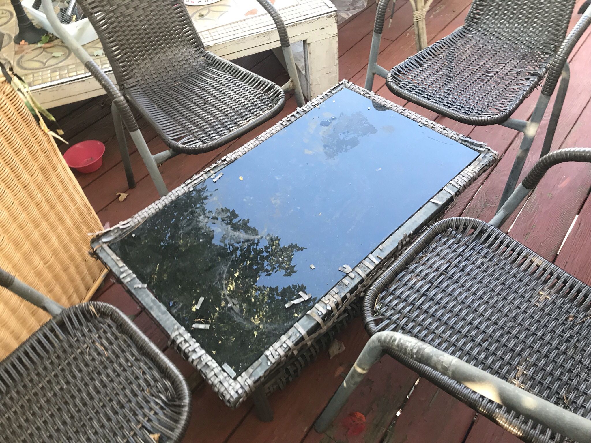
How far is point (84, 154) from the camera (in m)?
1.896
